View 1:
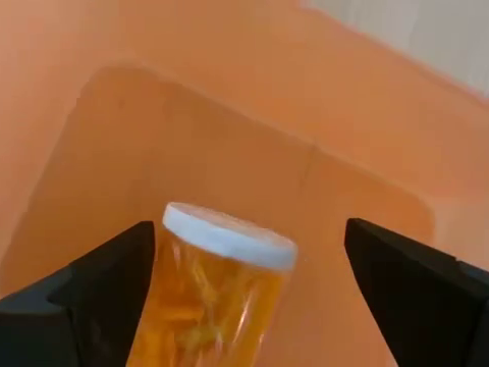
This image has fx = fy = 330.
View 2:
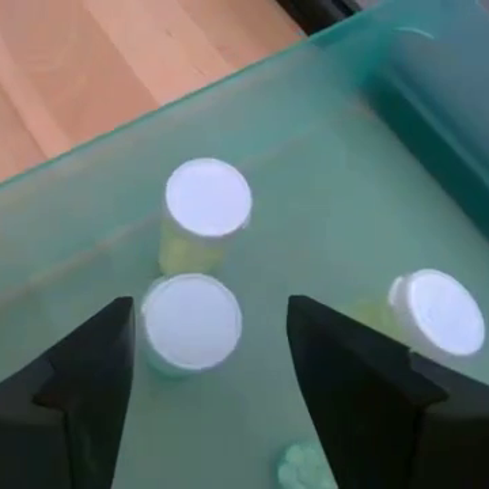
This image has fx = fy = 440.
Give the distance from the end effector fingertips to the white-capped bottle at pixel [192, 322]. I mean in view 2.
The gap is 0.9 cm.
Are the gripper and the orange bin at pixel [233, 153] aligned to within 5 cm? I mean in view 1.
yes
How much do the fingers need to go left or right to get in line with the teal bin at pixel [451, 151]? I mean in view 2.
11.5 cm right, more or less.
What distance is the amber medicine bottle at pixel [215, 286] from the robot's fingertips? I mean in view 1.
The amber medicine bottle at pixel [215, 286] is 2.1 cm away.
